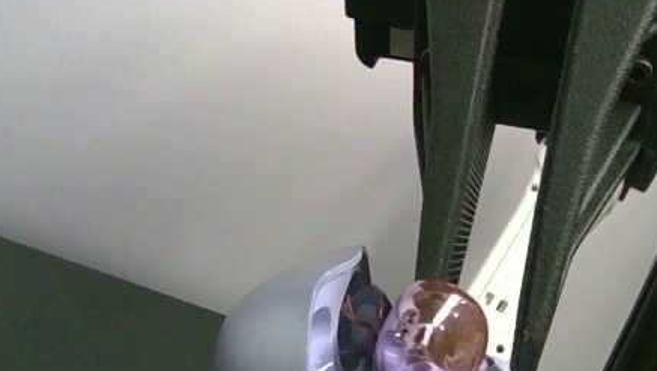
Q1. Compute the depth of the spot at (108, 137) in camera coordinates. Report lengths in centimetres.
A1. 72.8 cm

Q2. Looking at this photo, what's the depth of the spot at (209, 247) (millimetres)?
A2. 747 mm

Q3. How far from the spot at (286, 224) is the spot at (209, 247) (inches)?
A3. 3.4 in

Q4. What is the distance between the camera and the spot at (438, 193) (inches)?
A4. 4.6 in

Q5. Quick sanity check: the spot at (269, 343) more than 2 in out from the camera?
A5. yes

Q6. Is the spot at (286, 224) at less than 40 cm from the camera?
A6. no

